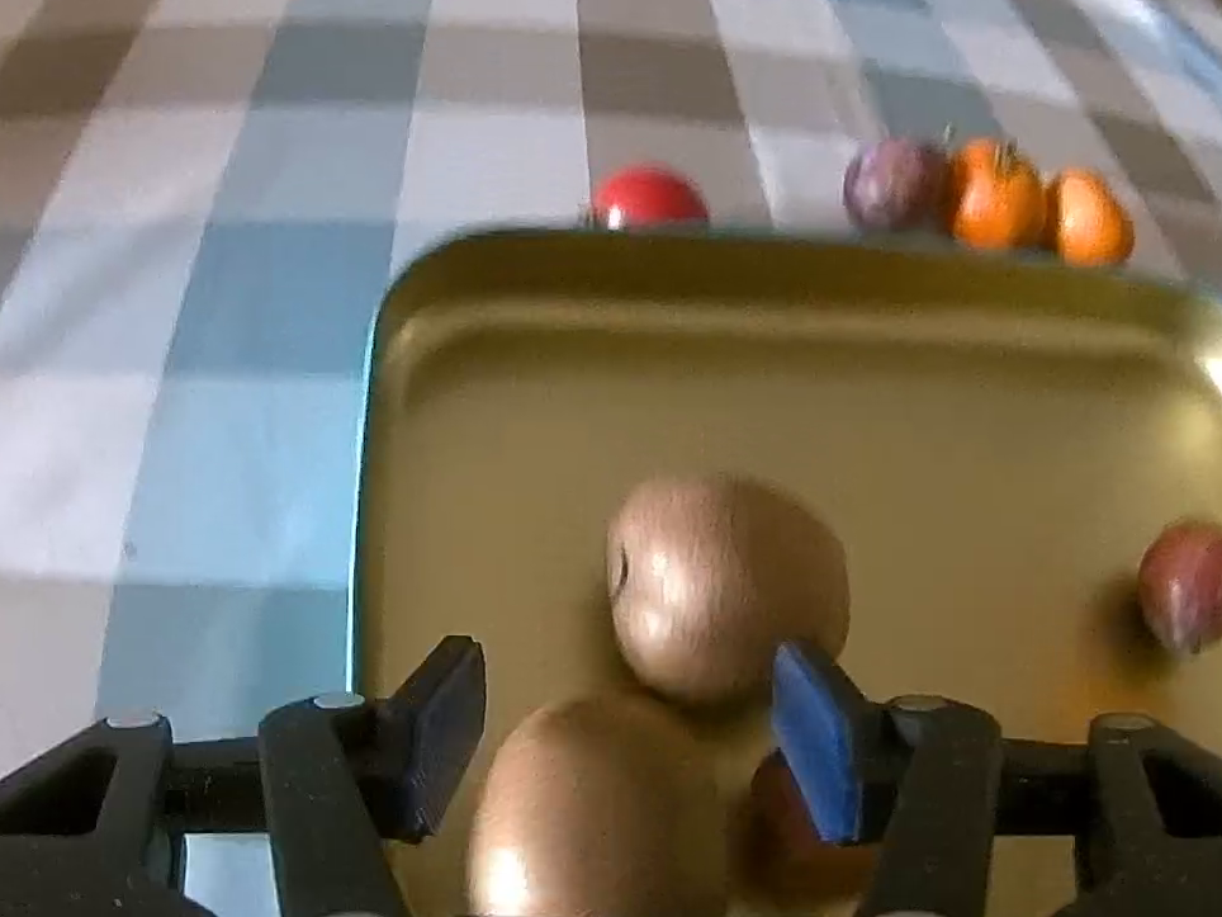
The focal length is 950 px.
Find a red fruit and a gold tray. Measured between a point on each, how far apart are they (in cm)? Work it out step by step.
Red fruit: at (649, 198), depth ≈ 27.1 cm
Gold tray: at (884, 373), depth ≈ 28.0 cm
Offset across the image ≈ 8.7 cm
Depth offset = 28.0 − 27.1 = 0.9 cm
Distance = √(offset across the image² + depth offset²) = √(8.7² + 0.9²) = 8.7 cm
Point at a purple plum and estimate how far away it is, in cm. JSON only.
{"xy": [890, 185], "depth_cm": 30.3}
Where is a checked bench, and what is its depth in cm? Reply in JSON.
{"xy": [123, 246], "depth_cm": 26.5}
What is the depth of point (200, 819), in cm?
8.8
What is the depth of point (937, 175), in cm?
30.6
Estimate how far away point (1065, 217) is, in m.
0.312
